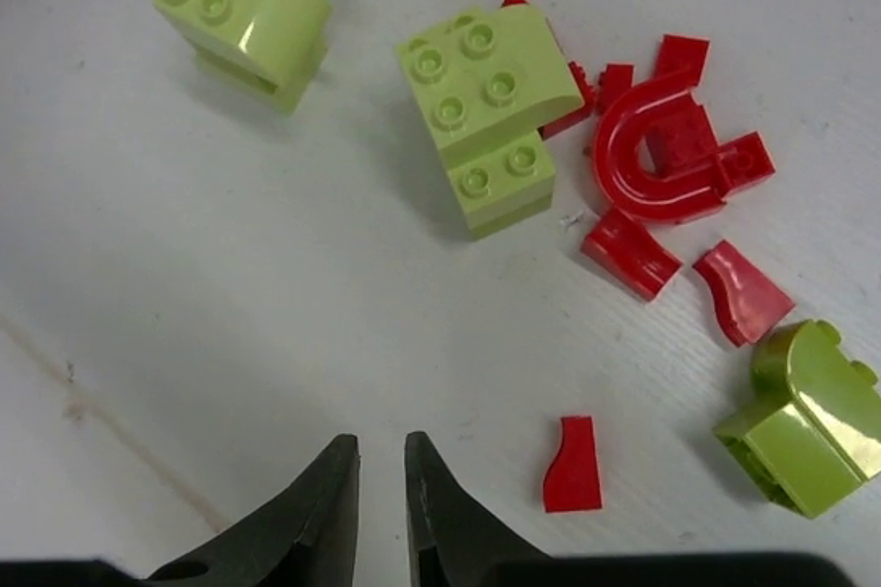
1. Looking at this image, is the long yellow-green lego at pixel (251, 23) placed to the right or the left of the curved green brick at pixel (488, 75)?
left
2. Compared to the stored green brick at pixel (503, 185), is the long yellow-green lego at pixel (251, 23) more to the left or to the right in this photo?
left
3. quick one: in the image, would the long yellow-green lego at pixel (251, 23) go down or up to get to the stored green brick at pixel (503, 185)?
down
